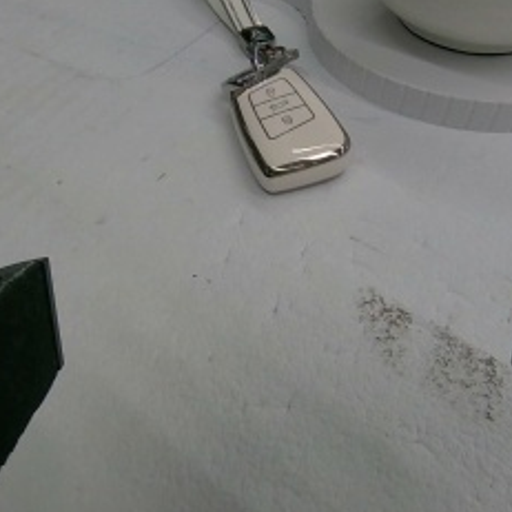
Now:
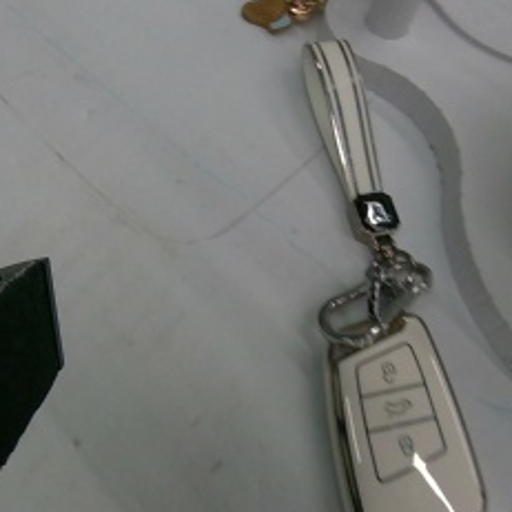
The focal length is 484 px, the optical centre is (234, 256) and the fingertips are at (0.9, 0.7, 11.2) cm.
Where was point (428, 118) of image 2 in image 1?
out of view
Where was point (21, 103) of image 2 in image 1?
[3, 34]
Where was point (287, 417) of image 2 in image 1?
[209, 145]
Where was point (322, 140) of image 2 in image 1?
[217, 16]
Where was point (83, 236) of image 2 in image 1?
[54, 86]
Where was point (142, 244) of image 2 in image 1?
[97, 83]
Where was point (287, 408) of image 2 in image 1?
[209, 141]
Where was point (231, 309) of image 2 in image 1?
[163, 102]
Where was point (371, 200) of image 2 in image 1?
[253, 29]
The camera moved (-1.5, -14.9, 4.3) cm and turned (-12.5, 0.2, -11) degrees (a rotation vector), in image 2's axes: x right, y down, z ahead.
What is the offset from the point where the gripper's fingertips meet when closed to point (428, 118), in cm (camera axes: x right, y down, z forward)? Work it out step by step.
In image 1: out of view, so can't triangulate
Depth by eye ~ 20.3 cm
Right of the camera = (x - centre x) * depth / focal length = (428 - 234) * 20.3 / 484 = 8.1 cm
Down from the camera = (y - centre y) * depth / focal length = (118 - 256) * 20.3 / 484 = -5.8 cm
From the fingertips = (right, down, depth) - fingertips = (8.1, -5.8, 20.3) - (0.9, 0.7, 11.2) = (7.2, -6.5, 9.1) cm
Between the fingers? no
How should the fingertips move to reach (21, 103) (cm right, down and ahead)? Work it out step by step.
In image 1: (3, 34)
Lens distortion: small
Corrected for the turn = (3, 34) rotated by (12.5, -0.2, 11) degrees = (31, -160)
Disparity in y = -160 - 103 = -263 px
Pixels from centre = -160 - 256 = -416 px
Depth = (focal length * move down - pixels from centre * move ahead) / disparity = (484 * (-14.9) - (-416) * 4.3) / (-263) = (-7211.6 - (-1788.8)) / (-263) = -5422.8 / (-263) = 20.6 cm
Right of the camera ~ -9.2 cm
Down from the camera ~ -6.6 cm
From the fingertips = (right, down, depth) - fingertips = (-9.2, -6.6, 20.6) - (0.9, 0.7, 11.2) = (-10.1, -7.3, 9.4) cm
Between the fingers? no
